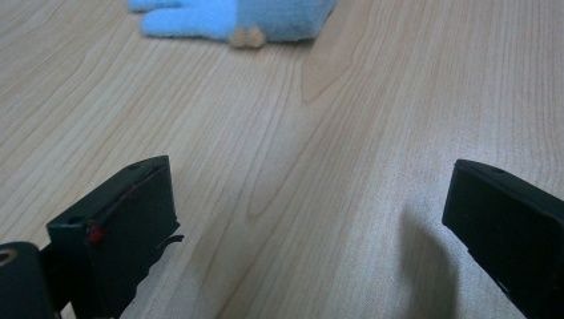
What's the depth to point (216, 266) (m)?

Approx. 0.100 meters

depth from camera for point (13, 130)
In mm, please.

Approx. 139 millimeters

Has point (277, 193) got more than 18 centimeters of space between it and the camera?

No

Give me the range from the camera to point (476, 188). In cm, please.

Approx. 7.5 centimeters

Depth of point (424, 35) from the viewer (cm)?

Approx. 14.9 centimeters

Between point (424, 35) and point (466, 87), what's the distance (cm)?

Approx. 3.8 centimeters

